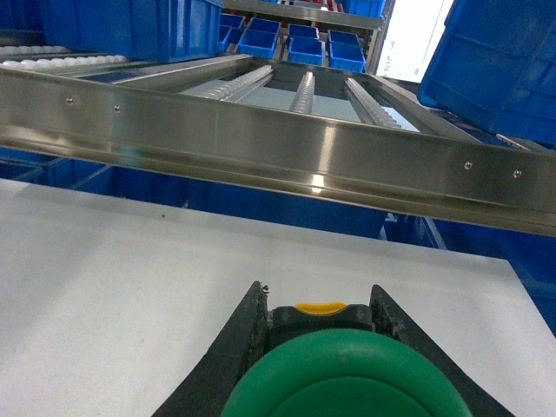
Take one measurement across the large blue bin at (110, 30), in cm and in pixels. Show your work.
Real size ≈ 47.1 cm
Edges: (44, 30), (217, 30)
Size in pixels = 217 − 44 = 173 px
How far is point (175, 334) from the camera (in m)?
0.350
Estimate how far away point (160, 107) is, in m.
0.394
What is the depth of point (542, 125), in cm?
46.4
